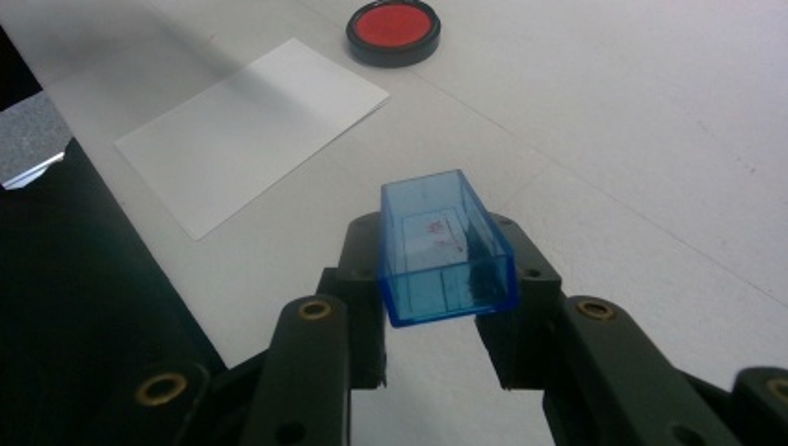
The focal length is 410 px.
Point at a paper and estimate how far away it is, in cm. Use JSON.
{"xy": [212, 153], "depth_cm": 25.0}
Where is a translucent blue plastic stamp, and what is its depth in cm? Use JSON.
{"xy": [446, 277], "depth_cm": 7.4}
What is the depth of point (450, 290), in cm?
7.5
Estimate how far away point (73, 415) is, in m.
0.181
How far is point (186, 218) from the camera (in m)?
0.225
